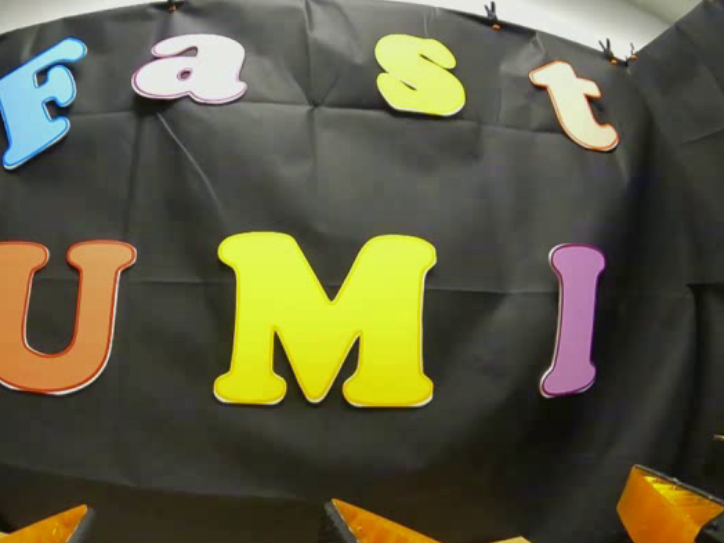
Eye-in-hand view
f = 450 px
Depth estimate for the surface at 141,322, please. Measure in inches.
It's about 22.4 in away.

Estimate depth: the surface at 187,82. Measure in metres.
The surface at 187,82 sits about 0.679 m away.

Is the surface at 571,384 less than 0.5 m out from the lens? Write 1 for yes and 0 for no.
0

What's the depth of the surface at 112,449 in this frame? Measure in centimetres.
The camera is 50.8 cm from the surface at 112,449.

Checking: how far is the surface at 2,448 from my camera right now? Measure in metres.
The depth is 0.449 m.

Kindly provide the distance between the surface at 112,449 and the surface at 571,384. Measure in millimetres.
765 mm or so.

